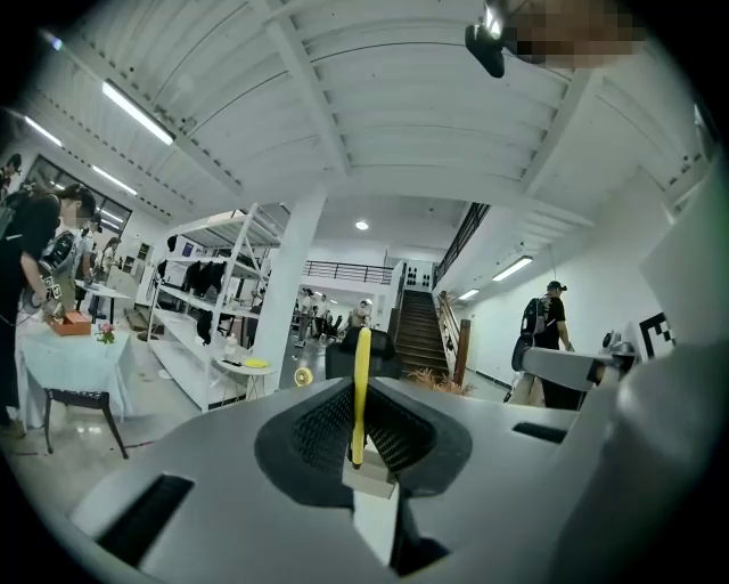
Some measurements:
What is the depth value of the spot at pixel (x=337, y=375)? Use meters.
approx. 1.013 m
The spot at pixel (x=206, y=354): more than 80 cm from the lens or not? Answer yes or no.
yes
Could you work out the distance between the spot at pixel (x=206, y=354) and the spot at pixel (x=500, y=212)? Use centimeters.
approx. 362.9 cm
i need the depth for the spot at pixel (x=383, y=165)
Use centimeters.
approx. 174.0 cm
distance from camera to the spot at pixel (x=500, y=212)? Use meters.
approx. 1.876 m
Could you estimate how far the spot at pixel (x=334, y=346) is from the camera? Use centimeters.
approx. 110.0 cm
